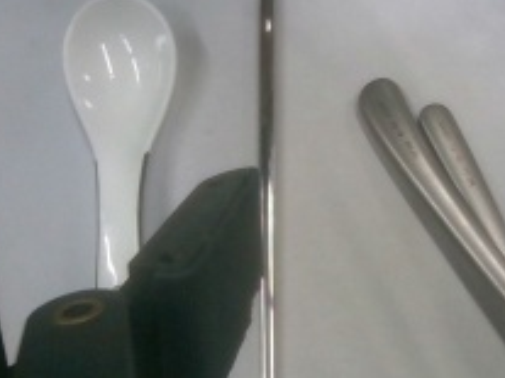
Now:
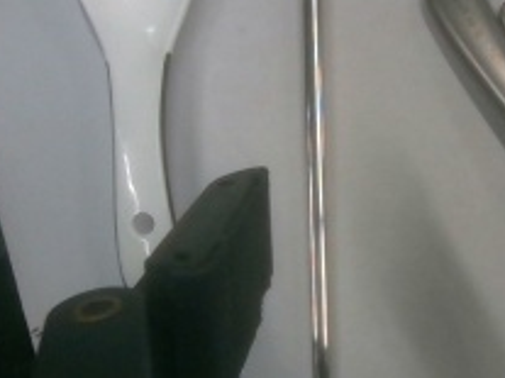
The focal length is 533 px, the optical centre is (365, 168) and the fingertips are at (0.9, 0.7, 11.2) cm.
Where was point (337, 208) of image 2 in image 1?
[284, 283]
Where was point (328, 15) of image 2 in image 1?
[280, 117]
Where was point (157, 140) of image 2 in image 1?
[135, 225]
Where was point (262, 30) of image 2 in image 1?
[226, 130]
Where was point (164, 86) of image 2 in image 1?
[142, 180]
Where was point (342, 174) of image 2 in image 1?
[290, 252]
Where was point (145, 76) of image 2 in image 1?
[127, 171]
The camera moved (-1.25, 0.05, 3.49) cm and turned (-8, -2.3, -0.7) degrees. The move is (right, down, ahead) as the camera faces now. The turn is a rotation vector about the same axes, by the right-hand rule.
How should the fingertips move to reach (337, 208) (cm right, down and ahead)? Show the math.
In image 1: (284, 283)
Lens distortion: small
Corrected for the turn = (284, 283) rotated by (8, 2.3, 0.7) degrees = (306, 206)
Parallax in x = 306 - 337 = -31 px
Pixels from centre = 306 - 365 = -59 px
Depth = (focal length × move right - pixels from centre × move ahead) / parallax = (533 × (-1.25) - (-59) × 3.49) / (-31) = (-666.25 - (-205.91)) / (-31) = -460.34 / (-31) = 14.8 cm
Right of the camera = (x - centre x) × depth / focal length = (337 - 365) × 14.8 / 533 = -0.8 cm
Down from the camera = (y - centre y) × depth / focal length = (208 - 168) × 14.8 / 533 = 1.1 cm
Offset = (right, down, depth) - fingertips = (-0.8, 1.1, 14.8) - (0.9, 0.7, 11.2) = (-1.7, 0.4, 3.6) cm
Would closing now pinch that exact spot? no
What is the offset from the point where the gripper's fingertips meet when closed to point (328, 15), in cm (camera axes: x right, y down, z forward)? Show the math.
In image 1: (280, 117)
Lens distortion: small
Corrected for the turn = (280, 117) rotated by (8, 2.3, 0.7) degrees = (301, 40)
Parallax in x = 301 - 328 = -27 px
Pixels from centre = 301 - 365 = -64 px
Depth = (focal length × move right - pixels from centre × move ahead) / parallax = (533 × (-1.25) - (-64) × 3.49) / (-27) = (-666.25 - (-223.36)) / (-27) = -442.89 / (-27) = 16.4 cm
Right of the camera = (x - centre x) × depth / focal length = (328 - 365) × 16.4 / 533 = -1.1 cm
Down from the camera = (y - centre y) × depth / focal length = (15 - 168) × 16.4 / 533 = -4.7 cm
Offset = (right, down, depth) - fingertips = (-1.1, -4.7, 16.4) - (0.9, 0.7, 11.2) = (-2.0, -5.4, 5.2) cm
Would closing now pinch that exact spot? no
